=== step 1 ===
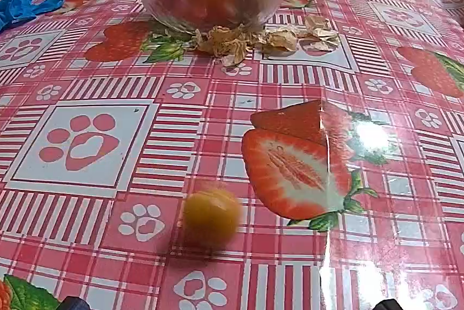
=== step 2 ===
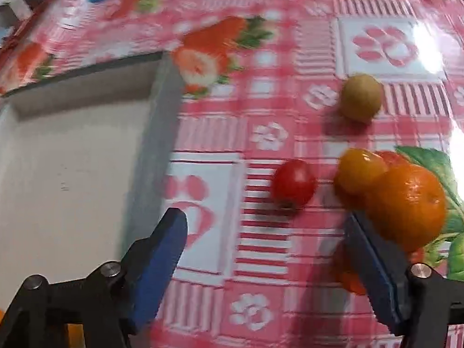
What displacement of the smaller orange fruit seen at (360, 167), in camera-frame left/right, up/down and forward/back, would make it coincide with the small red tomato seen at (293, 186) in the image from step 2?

30 mm to the left, 8 mm down, 3 mm forward.

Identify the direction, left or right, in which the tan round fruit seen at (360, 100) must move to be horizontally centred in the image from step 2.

Left.

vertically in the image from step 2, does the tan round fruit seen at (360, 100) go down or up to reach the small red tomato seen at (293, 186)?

Down.

